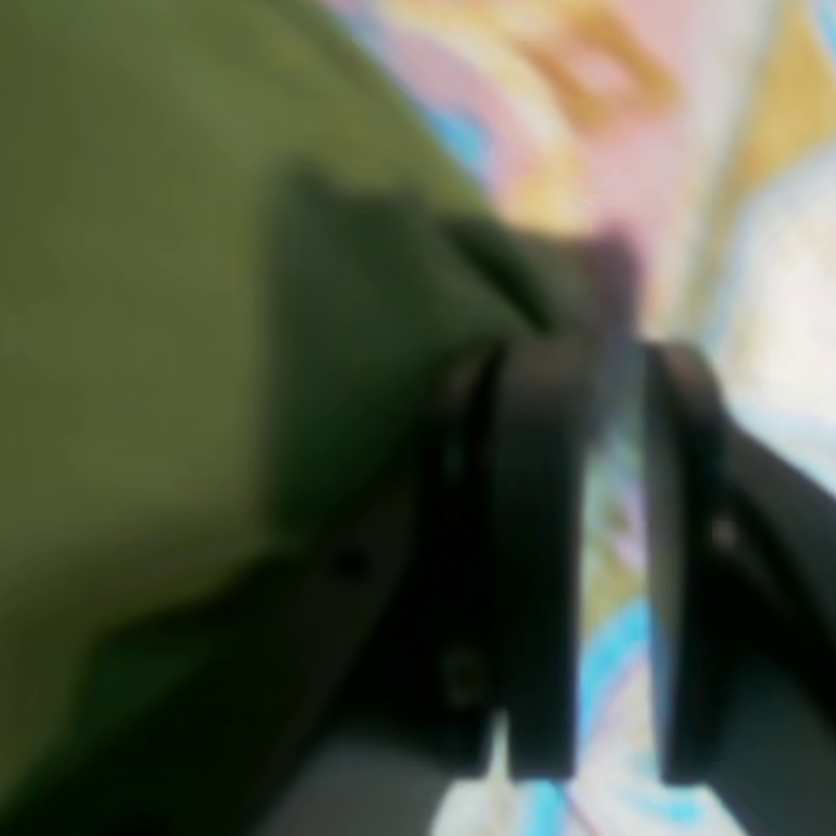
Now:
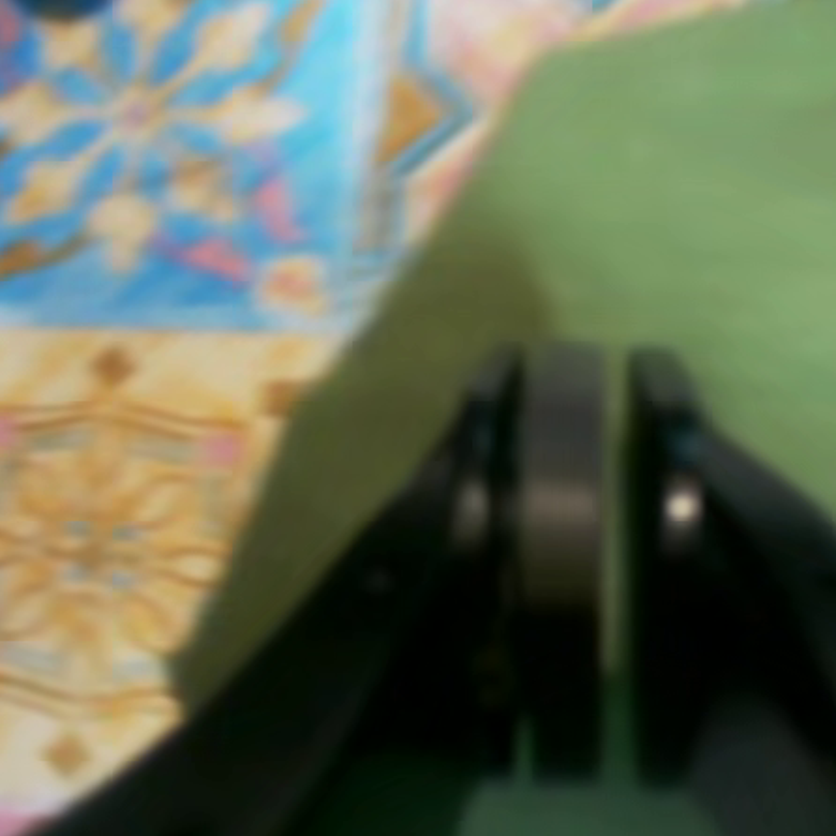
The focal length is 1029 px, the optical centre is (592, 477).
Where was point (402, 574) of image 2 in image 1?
on the gripper
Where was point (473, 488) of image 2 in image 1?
on the gripper
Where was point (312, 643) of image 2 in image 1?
on the gripper
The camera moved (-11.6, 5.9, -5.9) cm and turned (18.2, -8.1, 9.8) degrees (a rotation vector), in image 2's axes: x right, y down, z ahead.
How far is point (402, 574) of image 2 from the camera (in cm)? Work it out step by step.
In image 1: it moves with the camera, so can't triangulate
Depth ~ 8.3 cm
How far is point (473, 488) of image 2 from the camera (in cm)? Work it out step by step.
In image 1: it moves with the camera, so can't triangulate
Depth ~ 9.5 cm
